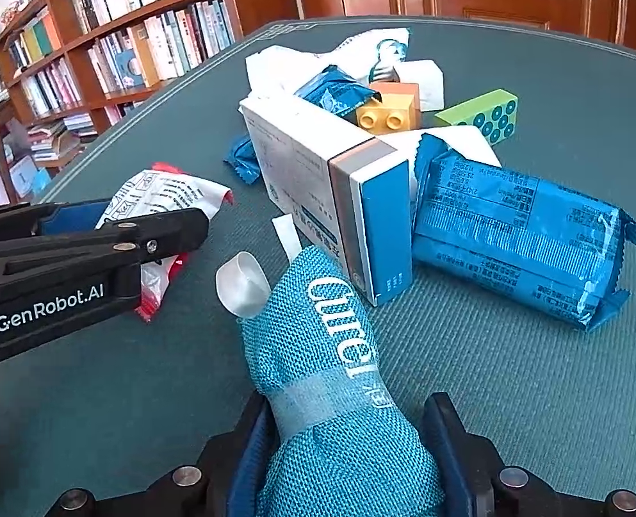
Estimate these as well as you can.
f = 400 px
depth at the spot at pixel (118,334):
18 cm
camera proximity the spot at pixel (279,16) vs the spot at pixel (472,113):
The spot at pixel (472,113)
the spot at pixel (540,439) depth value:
11 cm
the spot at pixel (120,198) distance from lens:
17 cm
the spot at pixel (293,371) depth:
10 cm
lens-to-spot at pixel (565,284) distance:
12 cm
